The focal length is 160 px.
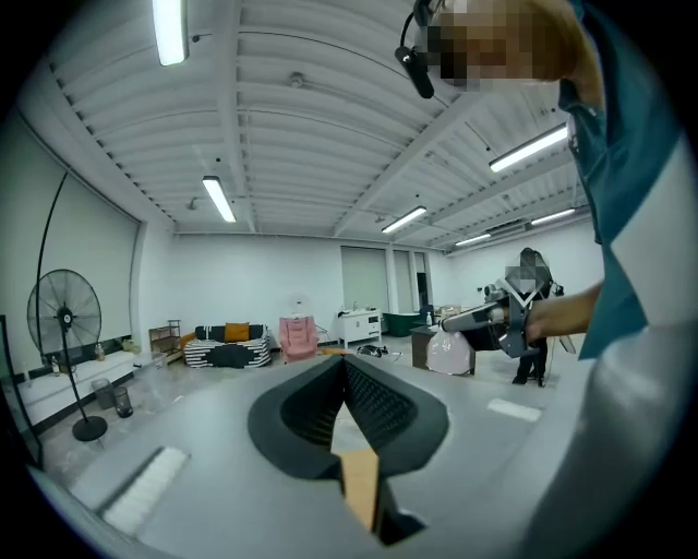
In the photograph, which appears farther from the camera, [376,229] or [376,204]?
[376,229]

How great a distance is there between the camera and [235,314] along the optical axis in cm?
313.7

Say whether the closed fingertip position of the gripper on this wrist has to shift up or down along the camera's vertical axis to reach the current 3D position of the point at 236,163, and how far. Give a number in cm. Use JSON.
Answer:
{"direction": "up", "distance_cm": 135.4}

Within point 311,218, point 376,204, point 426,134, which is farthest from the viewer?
point 311,218

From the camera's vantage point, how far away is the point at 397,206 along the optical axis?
315.4cm

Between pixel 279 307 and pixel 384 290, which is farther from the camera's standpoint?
pixel 384 290

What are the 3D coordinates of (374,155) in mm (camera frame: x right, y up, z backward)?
(353, 1553, -1784)

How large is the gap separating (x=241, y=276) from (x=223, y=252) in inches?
28.19

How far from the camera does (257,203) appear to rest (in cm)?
260.3

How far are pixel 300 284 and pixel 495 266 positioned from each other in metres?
6.490

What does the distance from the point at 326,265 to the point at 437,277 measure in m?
4.366

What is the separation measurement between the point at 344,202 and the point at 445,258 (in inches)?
212.39

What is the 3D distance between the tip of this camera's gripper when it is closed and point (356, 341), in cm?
417.9

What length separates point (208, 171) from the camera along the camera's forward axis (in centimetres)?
159.2

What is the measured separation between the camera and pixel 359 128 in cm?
137.2

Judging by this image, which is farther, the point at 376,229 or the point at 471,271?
the point at 471,271

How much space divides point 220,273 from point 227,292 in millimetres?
443

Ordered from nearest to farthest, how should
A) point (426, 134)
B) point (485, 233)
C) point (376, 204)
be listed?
point (426, 134) → point (376, 204) → point (485, 233)

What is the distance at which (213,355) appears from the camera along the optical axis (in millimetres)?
2306

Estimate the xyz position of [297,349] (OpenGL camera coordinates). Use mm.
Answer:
(-772, -1123, -2384)

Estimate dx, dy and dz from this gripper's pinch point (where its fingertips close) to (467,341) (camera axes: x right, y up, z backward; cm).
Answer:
(22.5, -6.9, -15.5)

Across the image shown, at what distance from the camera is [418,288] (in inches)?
220.05

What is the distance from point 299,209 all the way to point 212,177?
1768 mm

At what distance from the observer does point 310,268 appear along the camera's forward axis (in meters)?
3.960

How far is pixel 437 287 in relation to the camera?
5760 mm

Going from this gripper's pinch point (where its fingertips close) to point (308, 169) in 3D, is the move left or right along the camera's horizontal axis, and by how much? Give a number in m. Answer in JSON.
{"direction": "left", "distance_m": 0.532}

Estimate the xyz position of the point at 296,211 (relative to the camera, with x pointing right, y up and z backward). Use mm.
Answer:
(-1009, 1334, -3066)
